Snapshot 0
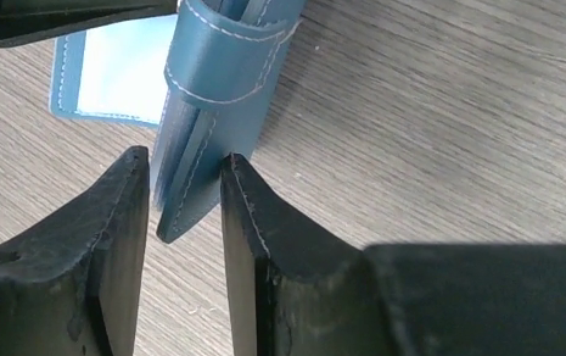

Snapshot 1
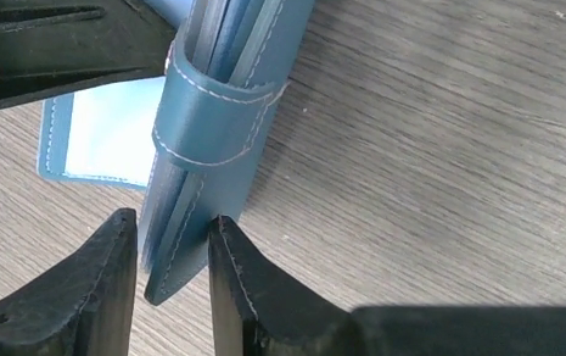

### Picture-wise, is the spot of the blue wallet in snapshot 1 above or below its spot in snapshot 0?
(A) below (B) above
A

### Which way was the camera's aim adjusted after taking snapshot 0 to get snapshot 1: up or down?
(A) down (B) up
B

